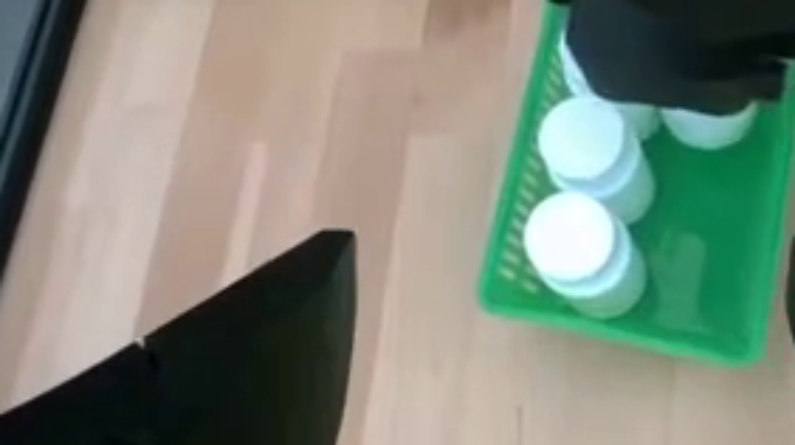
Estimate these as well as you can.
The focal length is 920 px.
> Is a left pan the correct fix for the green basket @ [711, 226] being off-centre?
no
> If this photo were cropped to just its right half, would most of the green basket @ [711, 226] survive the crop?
yes
